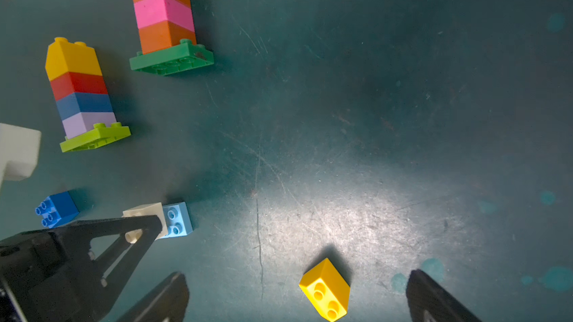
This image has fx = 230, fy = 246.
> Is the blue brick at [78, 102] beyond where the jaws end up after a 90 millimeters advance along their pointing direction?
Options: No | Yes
Yes
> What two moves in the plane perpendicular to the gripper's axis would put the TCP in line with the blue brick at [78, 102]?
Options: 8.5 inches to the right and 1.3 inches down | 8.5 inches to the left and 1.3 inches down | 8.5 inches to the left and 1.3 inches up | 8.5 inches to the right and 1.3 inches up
8.5 inches to the left and 1.3 inches up
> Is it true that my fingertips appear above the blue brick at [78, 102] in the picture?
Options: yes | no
no
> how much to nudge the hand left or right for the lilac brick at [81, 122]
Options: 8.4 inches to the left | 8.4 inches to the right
8.4 inches to the left
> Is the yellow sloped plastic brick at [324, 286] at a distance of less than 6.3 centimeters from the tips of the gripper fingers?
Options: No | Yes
No
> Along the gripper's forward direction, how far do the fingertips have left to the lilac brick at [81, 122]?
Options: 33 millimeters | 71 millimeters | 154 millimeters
154 millimeters
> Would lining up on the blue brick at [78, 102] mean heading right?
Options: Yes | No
No
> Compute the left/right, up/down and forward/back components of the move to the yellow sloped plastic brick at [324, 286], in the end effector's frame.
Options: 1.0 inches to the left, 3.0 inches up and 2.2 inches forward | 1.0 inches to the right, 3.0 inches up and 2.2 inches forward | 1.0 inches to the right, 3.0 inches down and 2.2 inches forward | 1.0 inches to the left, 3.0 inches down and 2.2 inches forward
1.0 inches to the right, 3.0 inches down and 2.2 inches forward
